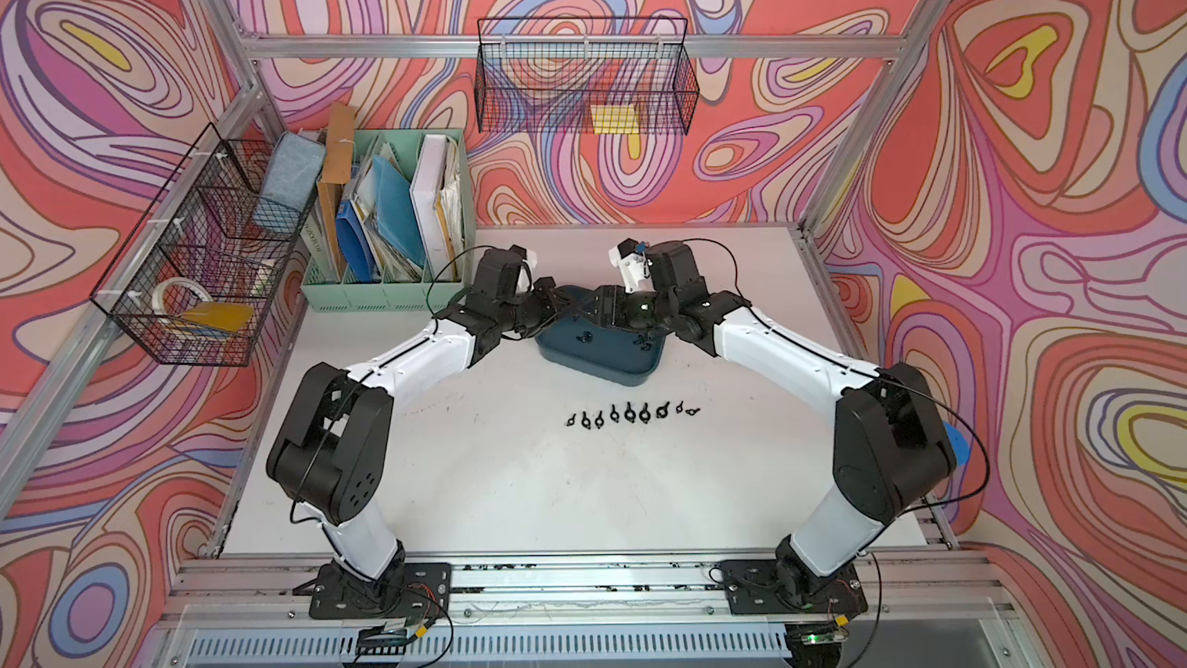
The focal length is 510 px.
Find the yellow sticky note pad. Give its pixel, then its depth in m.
(624, 123), 0.844 m
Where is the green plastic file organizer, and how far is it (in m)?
(396, 239), 0.969 m
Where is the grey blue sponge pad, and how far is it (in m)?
(294, 167), 0.824 m
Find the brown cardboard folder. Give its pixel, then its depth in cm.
(340, 165), 87.4 cm
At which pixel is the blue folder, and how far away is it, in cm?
(396, 216), 96.0 cm
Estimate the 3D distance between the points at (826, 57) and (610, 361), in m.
0.704
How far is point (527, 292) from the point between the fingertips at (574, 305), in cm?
10.4
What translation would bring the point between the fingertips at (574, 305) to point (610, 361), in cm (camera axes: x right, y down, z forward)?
7.2, 11.0, 7.3
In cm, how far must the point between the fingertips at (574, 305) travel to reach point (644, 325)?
15.2
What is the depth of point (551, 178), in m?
1.162
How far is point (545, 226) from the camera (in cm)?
126.3
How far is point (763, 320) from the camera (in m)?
0.610
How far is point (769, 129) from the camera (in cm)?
107.1
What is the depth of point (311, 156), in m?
0.829
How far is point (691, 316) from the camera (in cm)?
65.8
